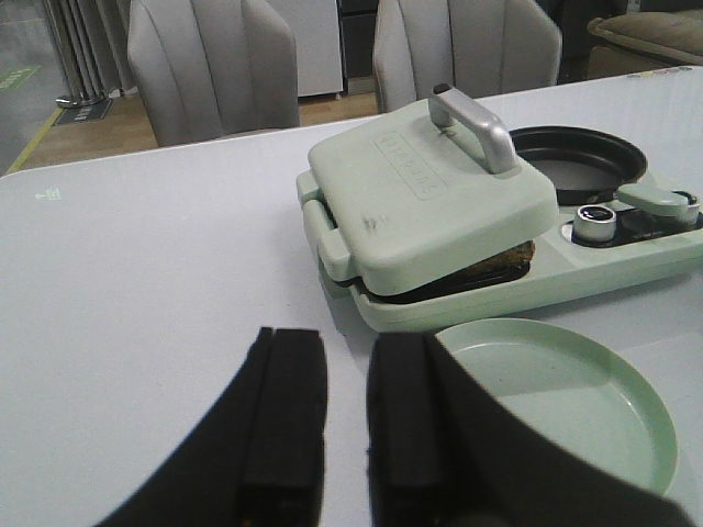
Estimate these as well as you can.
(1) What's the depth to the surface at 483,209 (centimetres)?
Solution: 40.7 cm.
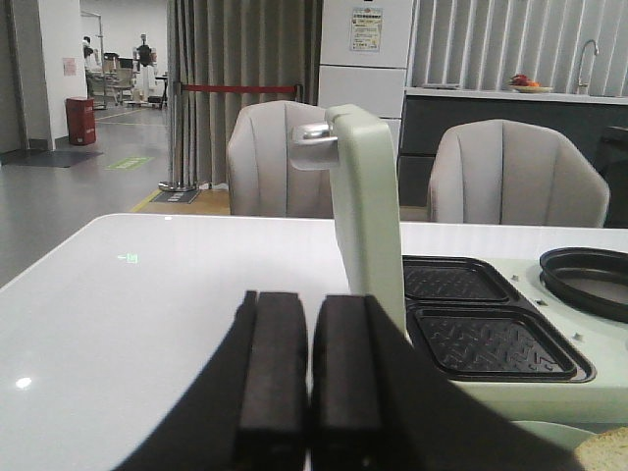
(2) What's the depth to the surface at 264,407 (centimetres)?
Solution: 7.7 cm.
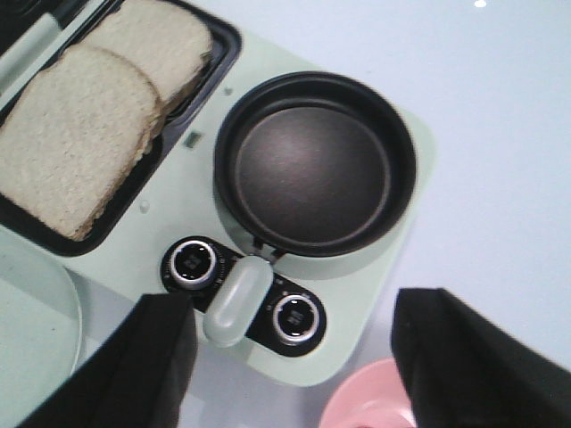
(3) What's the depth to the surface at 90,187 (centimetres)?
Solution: 32.3 cm.
